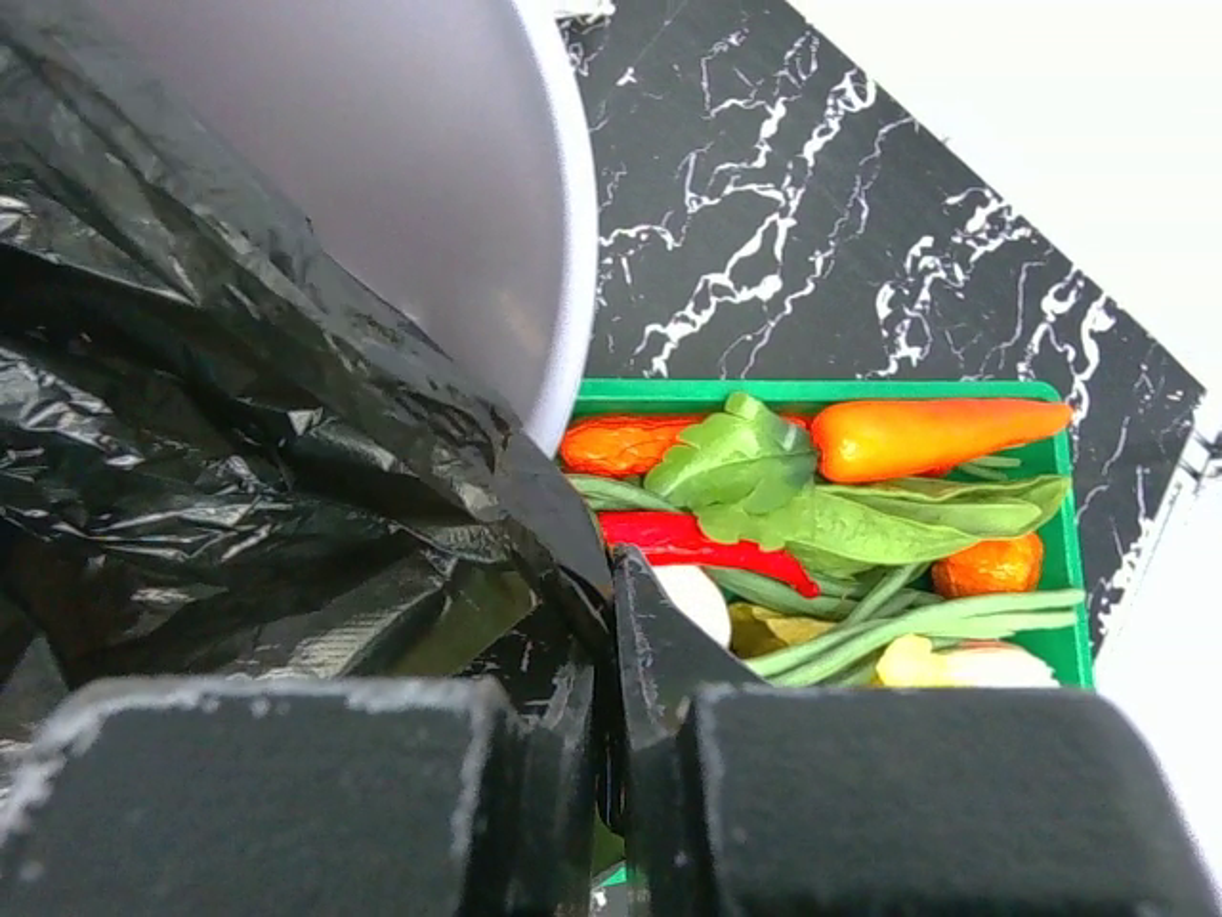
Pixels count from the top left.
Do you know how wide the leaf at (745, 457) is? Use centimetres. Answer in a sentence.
To fit around the leaf at (745, 457), the fingers should spread 6.3 centimetres.
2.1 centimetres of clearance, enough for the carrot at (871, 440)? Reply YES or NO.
NO
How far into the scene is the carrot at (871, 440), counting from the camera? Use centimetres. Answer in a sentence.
The camera is separated from the carrot at (871, 440) by 40.3 centimetres.
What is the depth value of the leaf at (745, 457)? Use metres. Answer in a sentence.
Looking through the camera, the leaf at (745, 457) is about 0.404 metres away.
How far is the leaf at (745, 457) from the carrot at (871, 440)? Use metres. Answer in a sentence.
In the real scene, the leaf at (745, 457) and the carrot at (871, 440) are separated by 0.069 metres, point to point.
